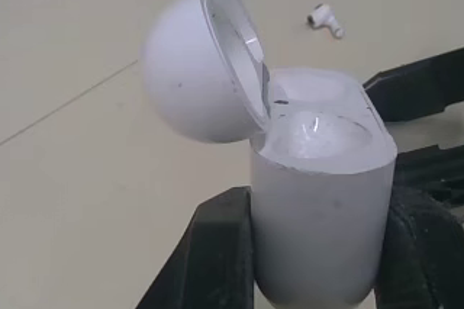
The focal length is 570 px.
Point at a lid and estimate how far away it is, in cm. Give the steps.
Position in the image: (205, 74)
Edges: (174, 3), (239, 140)
Apparent span = sqrt((239 - 174)**2 + (140 - 3)**2) = 152 px
Actual span ~ 2.0 cm
Depth = focal length * actual span / apparent span = 570 * 2.0 / 152 = 7.5 cm
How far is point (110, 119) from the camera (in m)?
0.292
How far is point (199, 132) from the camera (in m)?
0.080
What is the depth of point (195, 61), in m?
0.072
